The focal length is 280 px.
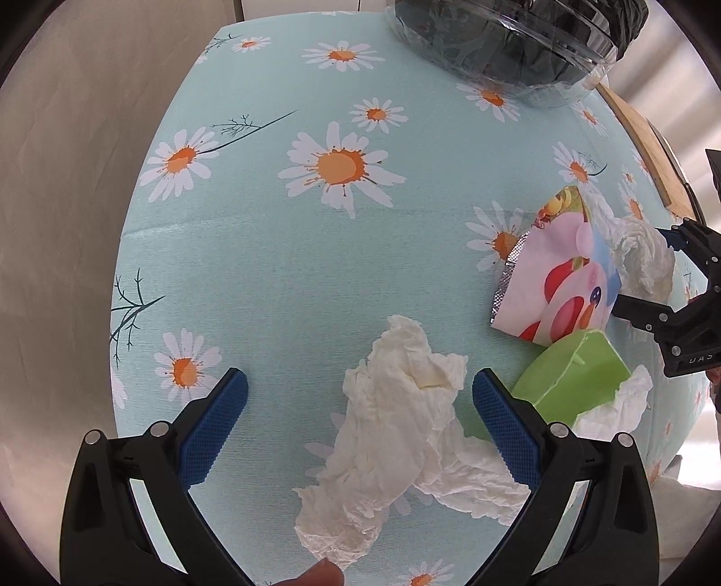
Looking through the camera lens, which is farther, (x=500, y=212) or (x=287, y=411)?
(x=500, y=212)

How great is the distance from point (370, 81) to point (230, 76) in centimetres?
11.6

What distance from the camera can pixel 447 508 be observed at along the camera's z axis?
0.341ft

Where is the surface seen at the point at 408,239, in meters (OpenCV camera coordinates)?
(0.024, -0.026, 0.133)

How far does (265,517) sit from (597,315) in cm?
19.9

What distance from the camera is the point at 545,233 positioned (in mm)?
102

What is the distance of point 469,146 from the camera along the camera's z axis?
153 mm

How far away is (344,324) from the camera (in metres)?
0.12

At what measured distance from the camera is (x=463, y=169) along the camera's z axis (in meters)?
0.15

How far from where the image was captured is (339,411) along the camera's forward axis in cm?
11.2

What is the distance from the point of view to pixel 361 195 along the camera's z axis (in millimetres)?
137

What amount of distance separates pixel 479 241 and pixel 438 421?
3.81 inches

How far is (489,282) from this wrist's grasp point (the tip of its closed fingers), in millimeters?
78

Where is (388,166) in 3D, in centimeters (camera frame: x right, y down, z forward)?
(1.6, -7.1, 14.3)

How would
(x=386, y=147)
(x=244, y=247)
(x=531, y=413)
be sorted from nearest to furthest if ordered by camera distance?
(x=531, y=413) < (x=244, y=247) < (x=386, y=147)

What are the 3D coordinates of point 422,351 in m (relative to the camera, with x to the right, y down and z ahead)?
(0.021, 0.020, 0.091)

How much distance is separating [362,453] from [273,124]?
0.18 meters

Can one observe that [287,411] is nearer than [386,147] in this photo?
Yes

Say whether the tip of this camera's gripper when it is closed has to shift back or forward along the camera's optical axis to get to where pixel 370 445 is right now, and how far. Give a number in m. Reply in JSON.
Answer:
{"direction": "back", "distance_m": 0.041}

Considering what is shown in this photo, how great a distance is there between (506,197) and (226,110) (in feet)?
0.64

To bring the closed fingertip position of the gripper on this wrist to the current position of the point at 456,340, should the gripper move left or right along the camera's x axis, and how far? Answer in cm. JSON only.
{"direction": "right", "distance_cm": 4.6}

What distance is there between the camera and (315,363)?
117 mm

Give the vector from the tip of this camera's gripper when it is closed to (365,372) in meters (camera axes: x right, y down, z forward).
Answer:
(0.003, -0.005, -0.027)

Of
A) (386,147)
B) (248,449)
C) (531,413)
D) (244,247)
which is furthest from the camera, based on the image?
(386,147)

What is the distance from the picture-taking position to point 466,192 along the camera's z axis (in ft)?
0.47

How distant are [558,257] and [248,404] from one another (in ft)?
0.51
